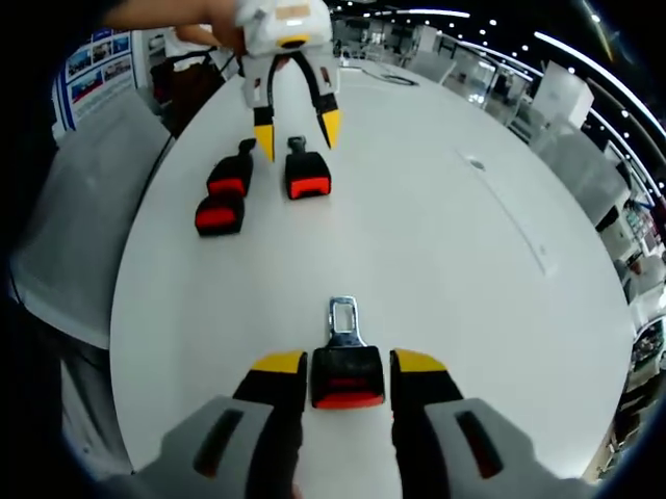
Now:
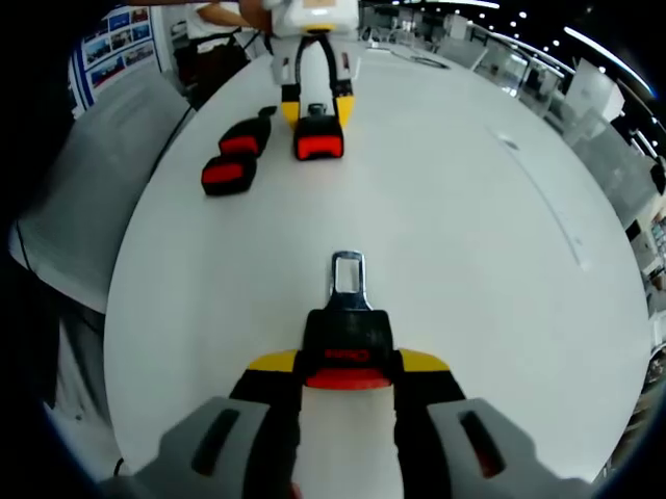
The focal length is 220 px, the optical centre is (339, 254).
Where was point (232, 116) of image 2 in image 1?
[213, 147]
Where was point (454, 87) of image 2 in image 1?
[425, 107]
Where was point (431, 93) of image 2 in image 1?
[403, 116]
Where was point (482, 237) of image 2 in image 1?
[455, 264]
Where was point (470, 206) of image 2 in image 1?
[444, 235]
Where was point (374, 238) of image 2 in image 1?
[361, 276]
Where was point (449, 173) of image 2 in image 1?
[423, 204]
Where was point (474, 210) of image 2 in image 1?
[447, 239]
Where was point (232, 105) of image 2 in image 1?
[211, 133]
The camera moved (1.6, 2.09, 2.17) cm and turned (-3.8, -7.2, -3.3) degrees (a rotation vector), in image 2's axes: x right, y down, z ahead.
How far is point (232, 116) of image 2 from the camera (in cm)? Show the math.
Match in image 1: (213, 147)
Lens distortion: too large to triangulate
Estimated depth ≈ 29.2 cm
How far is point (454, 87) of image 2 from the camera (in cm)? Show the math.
Match in image 1: (425, 107)
Lens distortion: too large to triangulate
Estimated depth ≈ 43.7 cm
